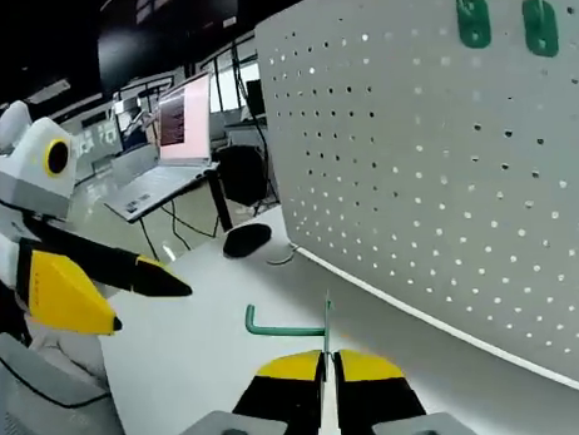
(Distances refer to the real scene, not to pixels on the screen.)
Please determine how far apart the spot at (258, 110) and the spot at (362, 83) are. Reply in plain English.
The spot at (258, 110) and the spot at (362, 83) sit about 2.648 m from each other.
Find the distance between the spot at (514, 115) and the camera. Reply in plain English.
The camera's distance to the spot at (514, 115) comes out to 0.125 m.
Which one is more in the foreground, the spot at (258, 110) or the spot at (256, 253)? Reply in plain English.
For the spot at (258, 110) versus the spot at (256, 253), closer to the camera is the spot at (256, 253).
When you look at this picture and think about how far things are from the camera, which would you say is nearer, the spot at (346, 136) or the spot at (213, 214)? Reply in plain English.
Weighing the spot at (346, 136) against the spot at (213, 214) for camera distance, the nearer is the spot at (346, 136).
